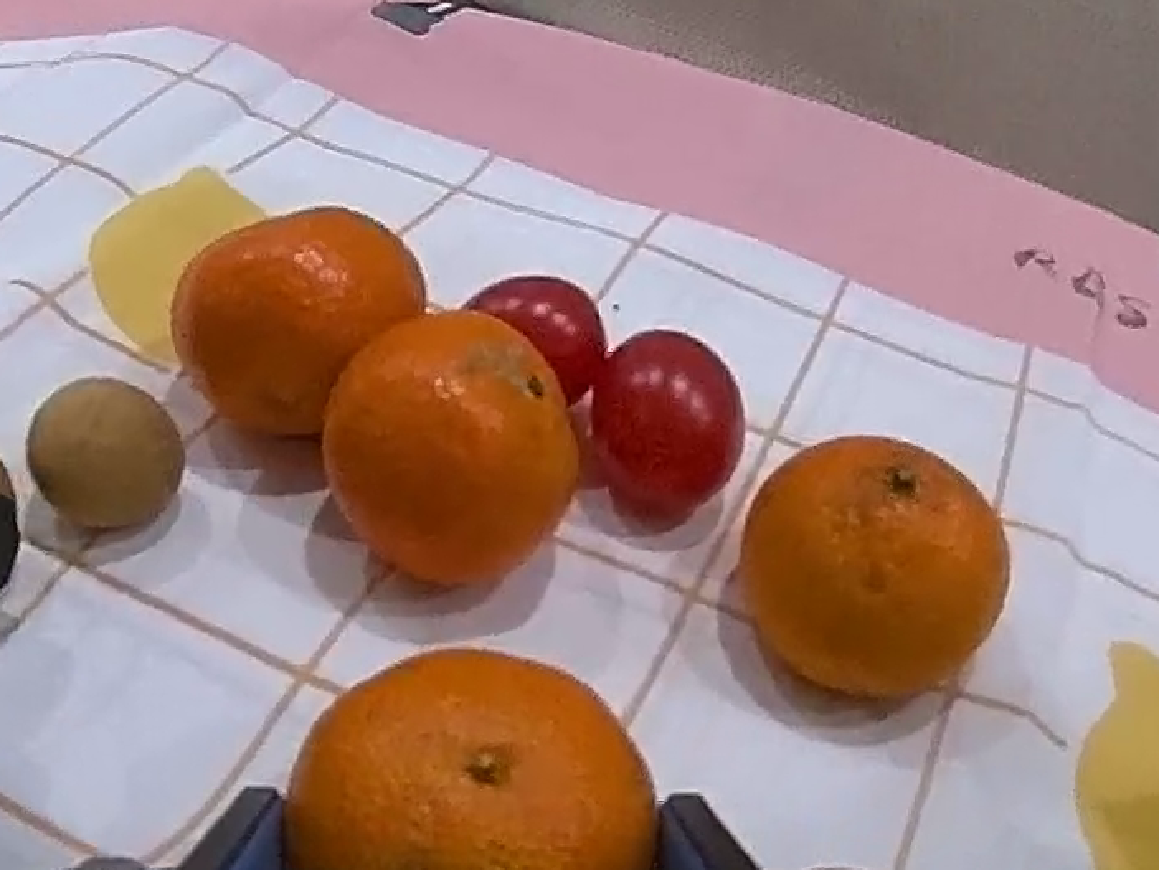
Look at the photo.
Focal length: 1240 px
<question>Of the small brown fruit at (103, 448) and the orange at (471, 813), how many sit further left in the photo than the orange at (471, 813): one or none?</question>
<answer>One</answer>
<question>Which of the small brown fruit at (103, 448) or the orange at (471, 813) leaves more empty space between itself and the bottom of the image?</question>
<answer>The small brown fruit</answer>
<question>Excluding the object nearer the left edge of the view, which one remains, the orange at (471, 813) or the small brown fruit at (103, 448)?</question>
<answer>The orange</answer>
